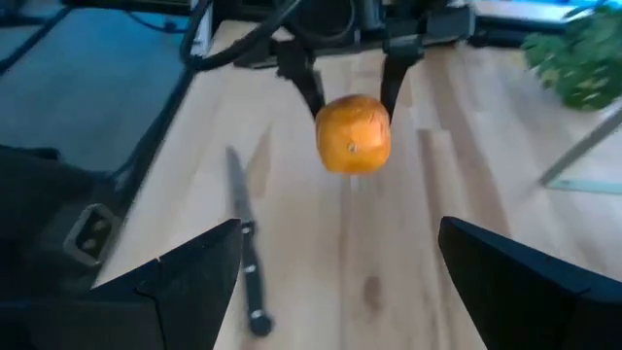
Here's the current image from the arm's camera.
Query: If you scanned the image starting at its right edge, which would you reach last, the knife at [259, 320] or the orange oval fruit at [353, 127]?
Result: The knife
Query: If this photo were flipped top-to-bottom, would the knife at [259, 320] appear to the right or left of the orange oval fruit at [353, 127]?
Result: Left
Query: Does a band rising from the image's bottom edge touch the knife at [259, 320] before it touches the orange oval fruit at [353, 127]?
Result: Yes
